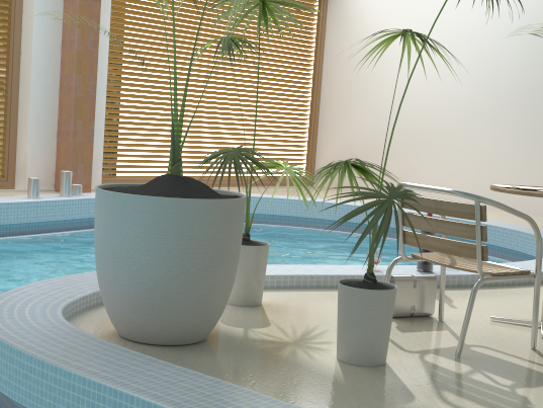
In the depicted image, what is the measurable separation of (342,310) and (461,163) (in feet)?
29.3

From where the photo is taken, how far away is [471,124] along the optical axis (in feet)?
40.0

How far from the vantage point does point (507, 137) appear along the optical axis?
38.9ft

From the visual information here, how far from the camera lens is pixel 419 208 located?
4.31m

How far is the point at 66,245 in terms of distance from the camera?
7962 mm

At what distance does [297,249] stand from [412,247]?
147cm

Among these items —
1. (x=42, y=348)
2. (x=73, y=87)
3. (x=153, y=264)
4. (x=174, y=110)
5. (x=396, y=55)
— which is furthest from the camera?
(x=396, y=55)

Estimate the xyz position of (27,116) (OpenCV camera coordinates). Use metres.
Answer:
(-2.70, -0.96, 9.84)

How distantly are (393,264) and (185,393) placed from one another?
5.91ft

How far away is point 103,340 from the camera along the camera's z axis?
3.49 meters

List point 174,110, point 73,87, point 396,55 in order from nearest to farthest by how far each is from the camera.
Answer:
1. point 174,110
2. point 73,87
3. point 396,55

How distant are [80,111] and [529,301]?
6.02 m

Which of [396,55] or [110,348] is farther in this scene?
[396,55]

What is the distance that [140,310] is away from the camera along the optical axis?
3.69 meters

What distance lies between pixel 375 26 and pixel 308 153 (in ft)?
7.09

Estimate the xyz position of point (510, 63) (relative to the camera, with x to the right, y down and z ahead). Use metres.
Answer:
(3.10, -1.83, 11.82)

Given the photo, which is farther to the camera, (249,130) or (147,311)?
(249,130)

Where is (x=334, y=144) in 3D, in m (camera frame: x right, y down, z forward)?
(0.95, -0.91, 13.76)

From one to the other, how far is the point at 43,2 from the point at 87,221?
2562 mm

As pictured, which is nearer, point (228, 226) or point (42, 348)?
point (42, 348)

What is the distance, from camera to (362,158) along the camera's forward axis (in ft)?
44.0

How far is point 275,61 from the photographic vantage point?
13441 mm

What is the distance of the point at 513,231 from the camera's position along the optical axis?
8.98m
